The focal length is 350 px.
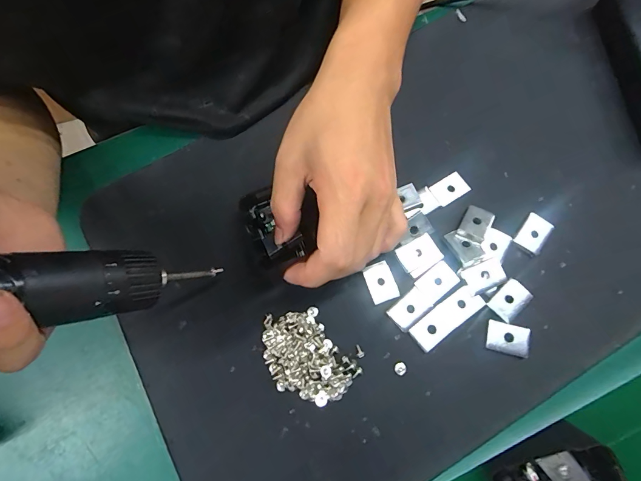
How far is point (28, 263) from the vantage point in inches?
6.00

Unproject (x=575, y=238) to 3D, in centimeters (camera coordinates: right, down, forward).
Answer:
(19.3, -0.1, 26.9)

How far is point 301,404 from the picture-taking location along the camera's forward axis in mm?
239

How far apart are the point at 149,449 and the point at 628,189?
0.407m

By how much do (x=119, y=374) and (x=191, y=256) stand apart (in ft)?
0.315

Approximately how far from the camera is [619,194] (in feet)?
0.925

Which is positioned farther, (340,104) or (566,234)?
(566,234)

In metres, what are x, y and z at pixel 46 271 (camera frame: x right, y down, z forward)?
(-0.120, 0.014, 0.155)

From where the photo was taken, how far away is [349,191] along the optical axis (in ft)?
0.637

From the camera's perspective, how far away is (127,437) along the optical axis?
0.796 feet

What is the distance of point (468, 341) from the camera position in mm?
250

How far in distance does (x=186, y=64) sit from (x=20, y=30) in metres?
0.093

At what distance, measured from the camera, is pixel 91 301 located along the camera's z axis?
0.550 ft

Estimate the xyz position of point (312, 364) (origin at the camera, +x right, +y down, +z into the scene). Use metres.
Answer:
(-0.005, 0.084, 0.240)

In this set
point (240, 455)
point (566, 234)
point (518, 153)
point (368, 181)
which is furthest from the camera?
point (518, 153)

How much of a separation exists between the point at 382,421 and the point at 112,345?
198mm

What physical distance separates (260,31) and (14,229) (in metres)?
0.193

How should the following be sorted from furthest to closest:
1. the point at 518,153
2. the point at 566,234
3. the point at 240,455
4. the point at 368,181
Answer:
the point at 518,153
the point at 566,234
the point at 240,455
the point at 368,181

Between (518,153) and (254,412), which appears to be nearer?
(254,412)

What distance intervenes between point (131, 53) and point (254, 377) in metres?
0.234

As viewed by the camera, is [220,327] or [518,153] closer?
[220,327]

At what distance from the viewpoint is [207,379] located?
0.805 ft

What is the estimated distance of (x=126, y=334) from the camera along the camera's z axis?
257 mm
